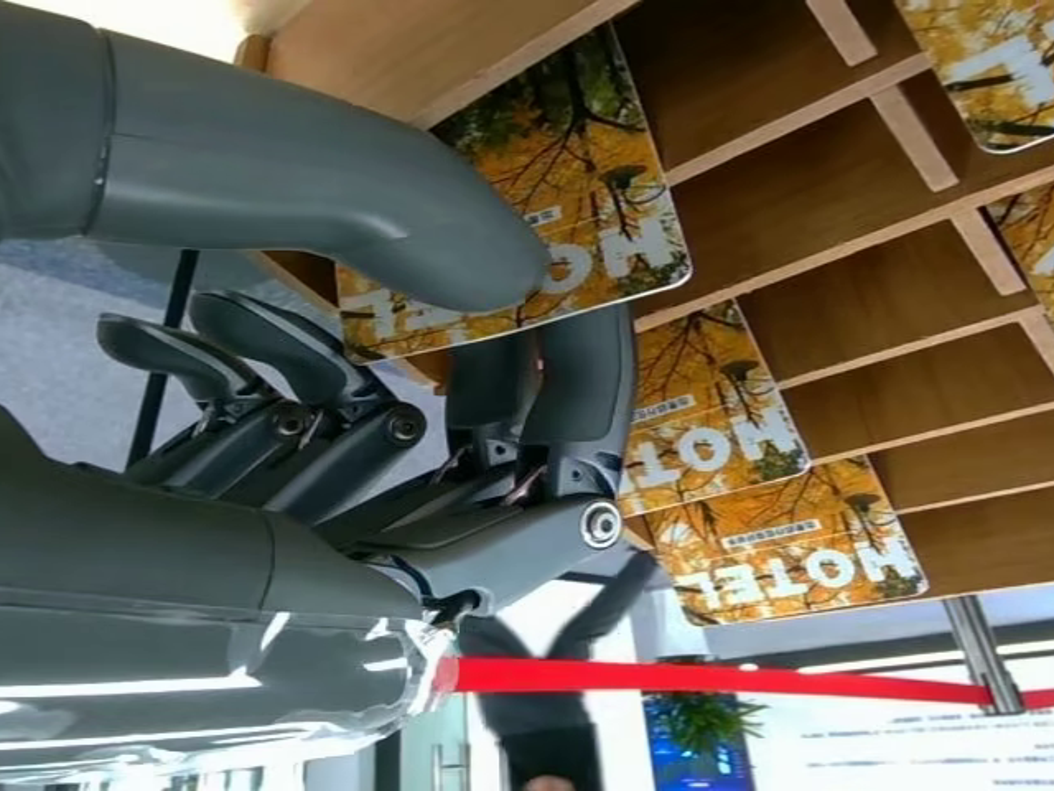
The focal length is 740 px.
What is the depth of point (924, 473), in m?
0.180
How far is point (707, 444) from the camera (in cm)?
15.8
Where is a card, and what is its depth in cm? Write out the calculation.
Pixel: (789, 547)
Edge pixels: (676, 585), (897, 521)
Apparent size = √((897 − 676)² + (585 − 521)²) = 230 px
Physical size ≈ 5.9 cm
Distance from the camera = focal length × physical size / apparent size = 740 × 5.9 / 230 = 19.0 cm
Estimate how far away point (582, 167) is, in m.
0.127
